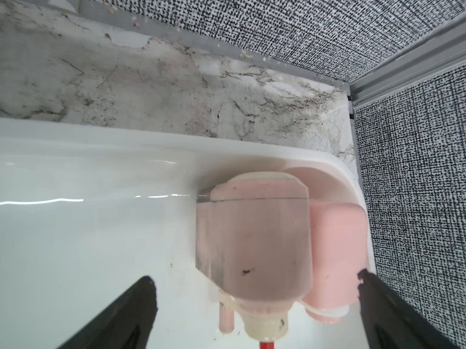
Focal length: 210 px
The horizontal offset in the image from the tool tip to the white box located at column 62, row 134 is 3in left.
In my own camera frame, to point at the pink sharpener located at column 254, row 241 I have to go up.
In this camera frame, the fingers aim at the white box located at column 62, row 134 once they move up.
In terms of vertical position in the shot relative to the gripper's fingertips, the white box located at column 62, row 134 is further up.
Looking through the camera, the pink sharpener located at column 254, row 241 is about 4in away.
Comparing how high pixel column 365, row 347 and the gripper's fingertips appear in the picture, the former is lower.
